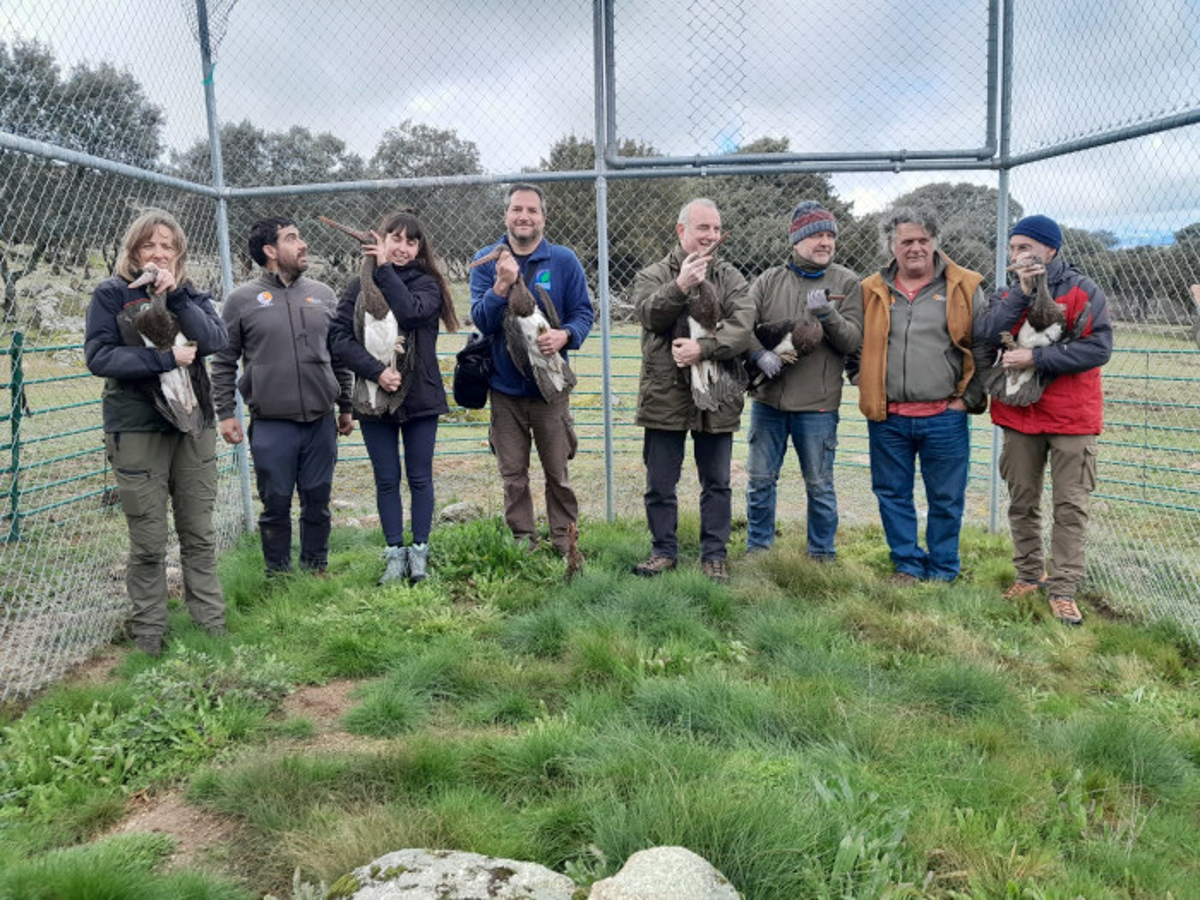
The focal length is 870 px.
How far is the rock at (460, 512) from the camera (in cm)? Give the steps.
Edges: (438, 514), (483, 511)
Actual span ~ 35.4 cm
Apparent span = sqrt((483 - 438)**2 + (514 - 511)**2) = 45 px
Distance = focal length * actual span / apparent span = 870 * 35.4 / 45 = 684.4 cm
